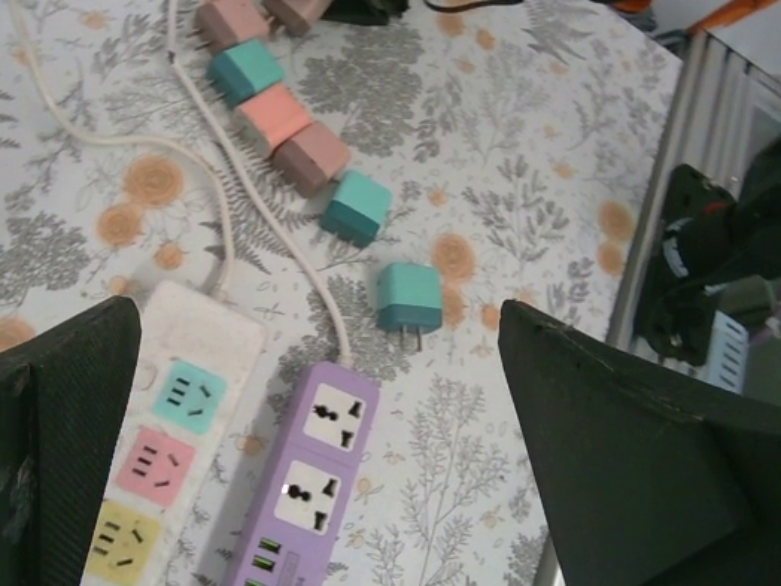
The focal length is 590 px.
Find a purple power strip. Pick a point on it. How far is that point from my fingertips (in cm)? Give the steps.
Where the fingertips would meet: pixel (316, 310), depth ≈ 14.9 cm
Purple power strip: pixel (289, 534), depth ≈ 33.5 cm
Ahead = object depth − fingertip depth = 33.5 − 14.9 = 18.6 cm
Right of the fingertips ≈ -1.4 cm
Down from the fingertips ≈ 15.3 cm
Total distance = √(ahead² + right² + down²) = √(18.6² + (-1.4)² + 15.3²) = 24.1 cm
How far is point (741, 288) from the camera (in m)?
0.554
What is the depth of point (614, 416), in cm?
8.9
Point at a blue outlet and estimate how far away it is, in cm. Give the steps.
Pixel: (190, 395)
Opposite edges: (178, 424), (203, 369)
Apparent size = √((203 − 178)² + (424 − 369)²) = 60 px
Physical size ≈ 3.4 cm
Depth = focal length × physical size / apparent size = 590 × 3.4 / 60 = 33.4 cm
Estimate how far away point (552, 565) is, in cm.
40.5
